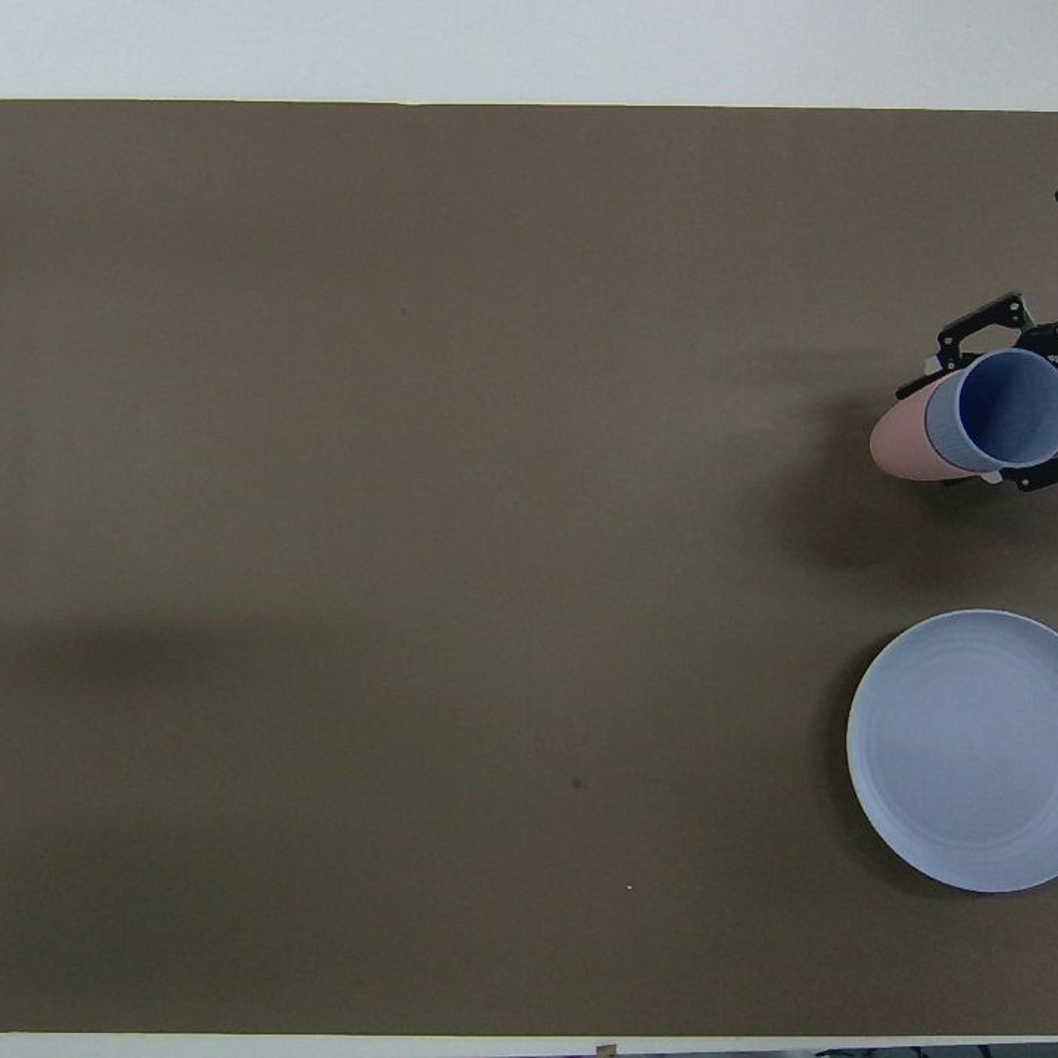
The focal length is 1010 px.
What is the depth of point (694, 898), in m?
0.82
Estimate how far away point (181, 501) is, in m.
0.86
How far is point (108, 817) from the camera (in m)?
0.83
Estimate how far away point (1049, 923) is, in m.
0.82
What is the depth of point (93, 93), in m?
0.90
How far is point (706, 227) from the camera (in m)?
0.89
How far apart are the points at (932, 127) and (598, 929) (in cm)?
75.7
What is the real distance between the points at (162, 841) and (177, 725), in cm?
9.4
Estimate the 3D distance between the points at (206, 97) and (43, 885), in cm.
69.2
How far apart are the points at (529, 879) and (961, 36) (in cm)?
84.2
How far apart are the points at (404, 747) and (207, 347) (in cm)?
38.4
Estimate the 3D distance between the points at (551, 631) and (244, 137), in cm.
51.0
